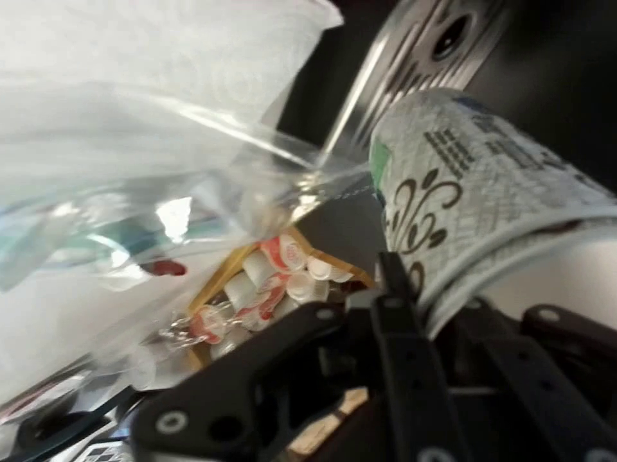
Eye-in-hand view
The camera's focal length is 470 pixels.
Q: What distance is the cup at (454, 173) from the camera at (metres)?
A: I'd say 0.149 metres.
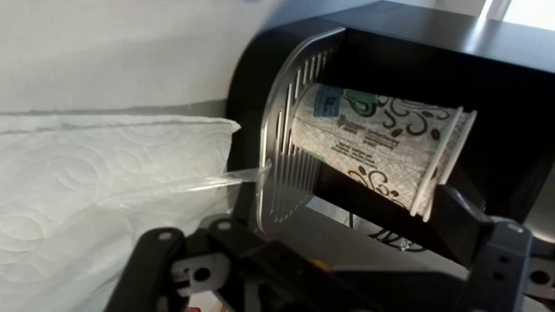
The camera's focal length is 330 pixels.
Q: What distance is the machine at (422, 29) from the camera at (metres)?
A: I'd say 0.313 metres.
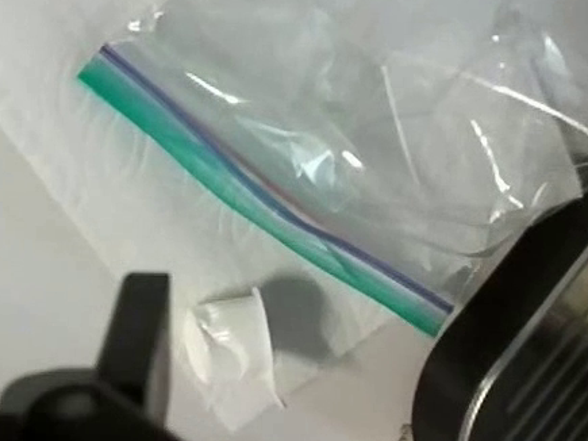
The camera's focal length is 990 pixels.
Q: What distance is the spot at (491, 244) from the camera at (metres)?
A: I'd say 0.414 metres.
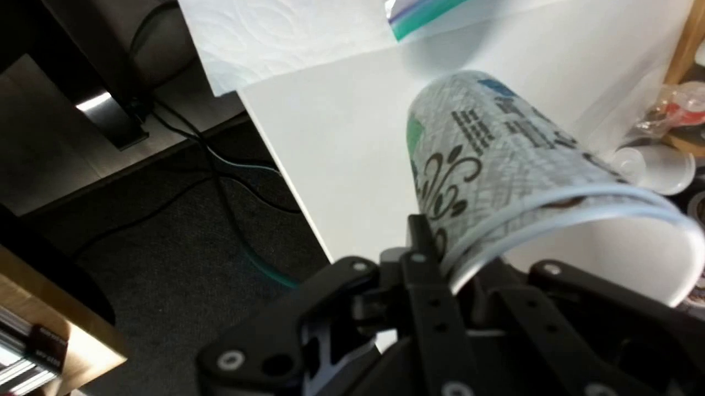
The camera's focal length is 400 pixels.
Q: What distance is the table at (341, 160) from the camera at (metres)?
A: I'd say 0.270 metres.
